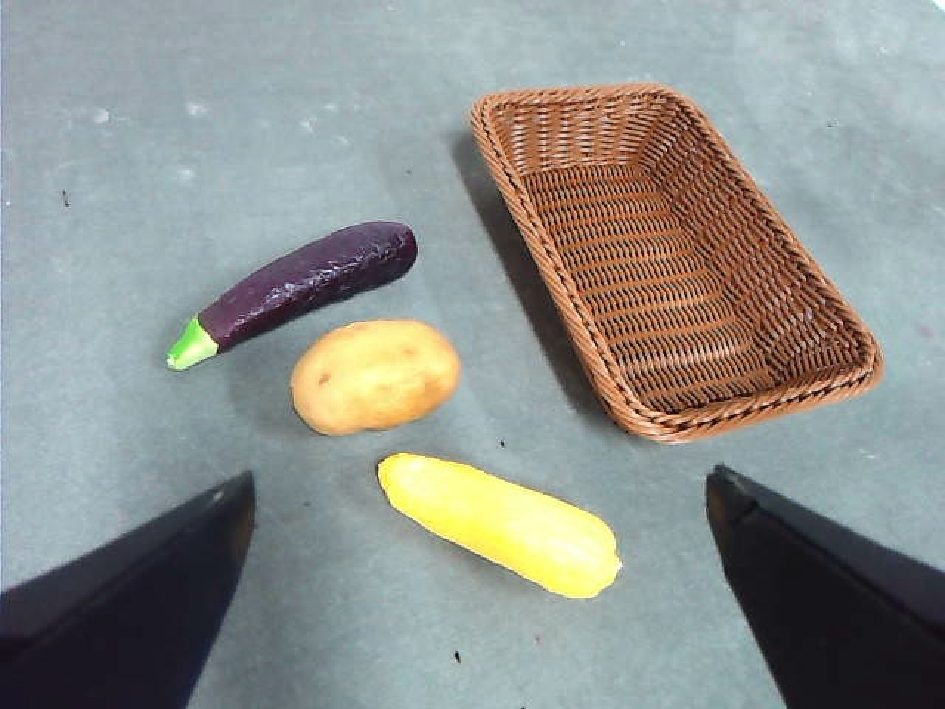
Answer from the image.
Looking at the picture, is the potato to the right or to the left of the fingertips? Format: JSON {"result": "left"}
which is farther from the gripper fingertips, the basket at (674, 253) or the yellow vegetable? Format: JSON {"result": "basket"}
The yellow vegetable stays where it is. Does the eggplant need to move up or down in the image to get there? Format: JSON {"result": "down"}
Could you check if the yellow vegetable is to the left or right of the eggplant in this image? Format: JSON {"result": "right"}
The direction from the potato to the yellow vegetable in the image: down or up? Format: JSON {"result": "down"}
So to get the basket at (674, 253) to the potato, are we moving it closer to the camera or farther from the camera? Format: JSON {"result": "closer"}
